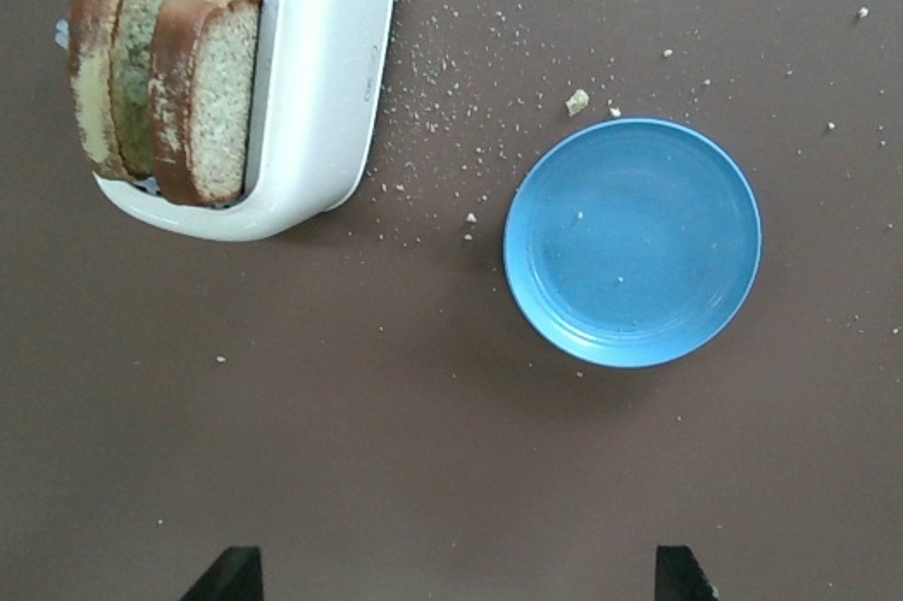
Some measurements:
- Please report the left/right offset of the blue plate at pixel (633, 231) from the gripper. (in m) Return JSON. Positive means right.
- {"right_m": 0.11}
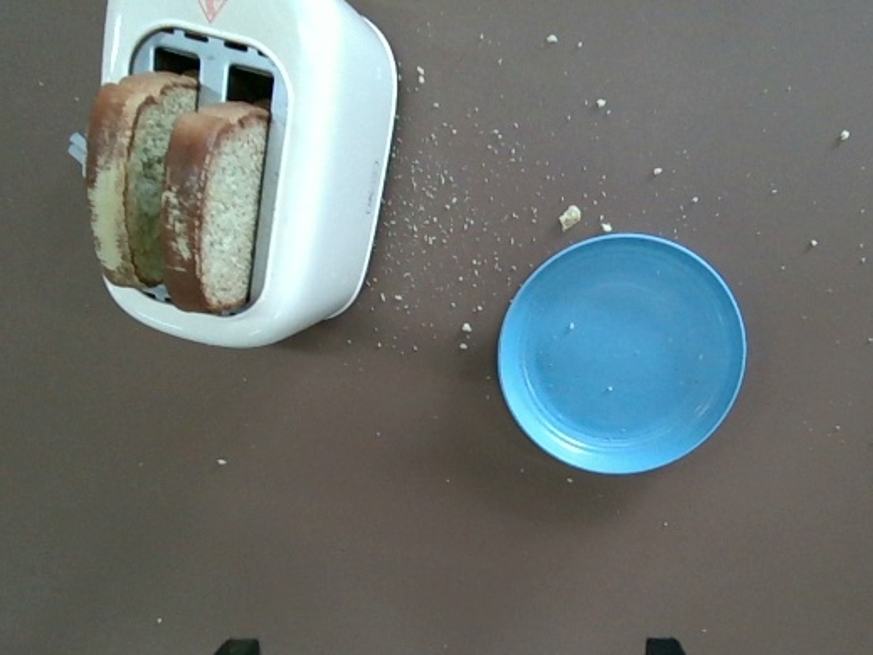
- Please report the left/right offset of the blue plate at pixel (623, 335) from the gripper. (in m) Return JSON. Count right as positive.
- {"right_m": 0.11}
